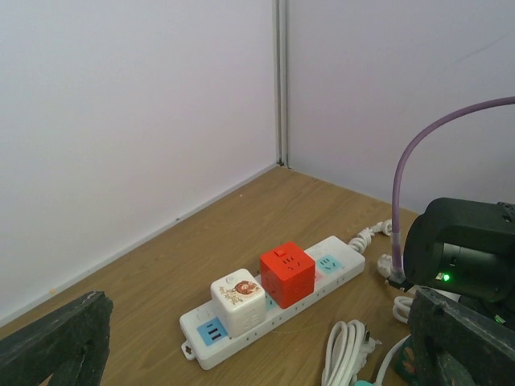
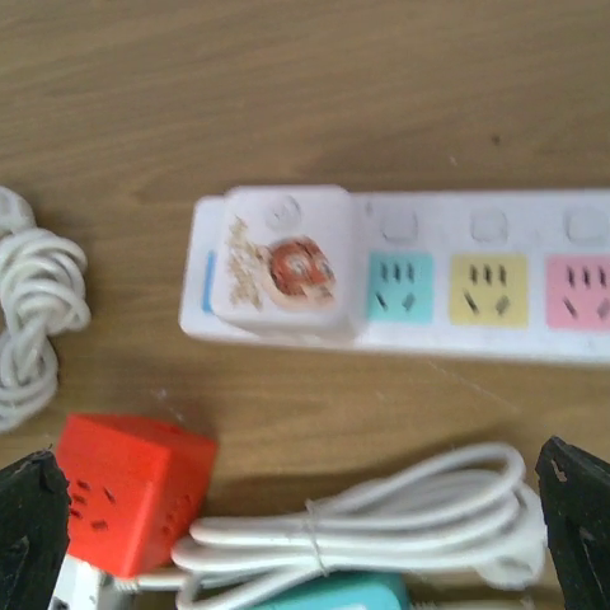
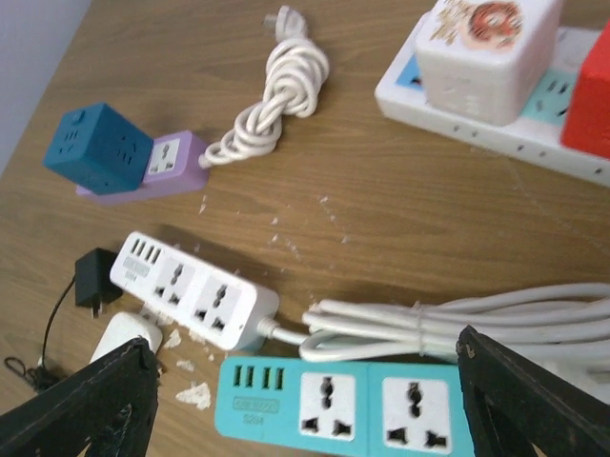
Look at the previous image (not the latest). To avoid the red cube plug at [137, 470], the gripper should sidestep right.
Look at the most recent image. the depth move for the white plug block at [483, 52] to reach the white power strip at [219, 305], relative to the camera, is farther
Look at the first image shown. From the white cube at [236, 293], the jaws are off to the right as seen in the photo.
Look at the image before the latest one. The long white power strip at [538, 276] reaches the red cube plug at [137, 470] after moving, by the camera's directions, 0.18m to the left, 0.09m down and 0.00m back.
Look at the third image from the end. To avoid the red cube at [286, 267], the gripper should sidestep left.
